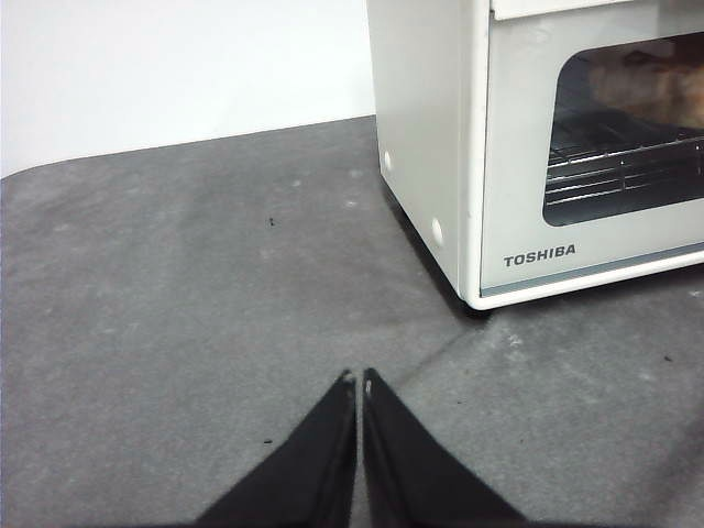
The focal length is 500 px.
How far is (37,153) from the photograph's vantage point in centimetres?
64.9

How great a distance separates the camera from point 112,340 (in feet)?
1.093

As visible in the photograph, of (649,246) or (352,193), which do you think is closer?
(649,246)

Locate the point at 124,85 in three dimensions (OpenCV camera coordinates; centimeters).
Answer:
(-29.1, -22.2, 62.1)

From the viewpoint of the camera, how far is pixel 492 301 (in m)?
0.282

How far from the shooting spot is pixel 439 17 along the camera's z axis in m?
0.230

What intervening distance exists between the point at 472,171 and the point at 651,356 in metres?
0.148

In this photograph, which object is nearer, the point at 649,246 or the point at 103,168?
the point at 649,246

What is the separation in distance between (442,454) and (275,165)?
0.526m

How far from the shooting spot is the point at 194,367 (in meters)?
0.303

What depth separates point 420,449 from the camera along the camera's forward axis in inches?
3.20

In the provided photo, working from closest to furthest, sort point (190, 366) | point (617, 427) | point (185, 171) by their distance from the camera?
point (617, 427) < point (190, 366) < point (185, 171)

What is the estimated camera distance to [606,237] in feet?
0.907

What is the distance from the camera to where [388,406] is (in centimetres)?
9.7

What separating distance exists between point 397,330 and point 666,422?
0.484 feet

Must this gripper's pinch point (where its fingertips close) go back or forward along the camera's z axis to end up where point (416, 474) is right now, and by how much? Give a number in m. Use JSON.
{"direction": "back", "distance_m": 0.058}

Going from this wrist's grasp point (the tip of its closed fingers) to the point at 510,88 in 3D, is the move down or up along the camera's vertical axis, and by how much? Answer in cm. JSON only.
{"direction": "up", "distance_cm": 10.3}

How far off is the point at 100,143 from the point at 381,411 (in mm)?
683

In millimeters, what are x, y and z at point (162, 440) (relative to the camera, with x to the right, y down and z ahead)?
(-103, 91, 260)

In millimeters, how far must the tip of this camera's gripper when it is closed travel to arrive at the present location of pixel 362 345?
175

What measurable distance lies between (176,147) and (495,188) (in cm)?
53.1

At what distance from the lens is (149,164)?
2.025ft

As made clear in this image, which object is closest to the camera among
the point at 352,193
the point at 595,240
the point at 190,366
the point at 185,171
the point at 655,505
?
the point at 655,505

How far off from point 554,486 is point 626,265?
137mm

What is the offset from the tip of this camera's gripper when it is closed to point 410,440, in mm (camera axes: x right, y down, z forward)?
(9, 3, -49)

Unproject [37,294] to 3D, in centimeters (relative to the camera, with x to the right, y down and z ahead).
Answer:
(-25.1, 2.3, 39.2)

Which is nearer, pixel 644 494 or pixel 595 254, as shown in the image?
pixel 644 494
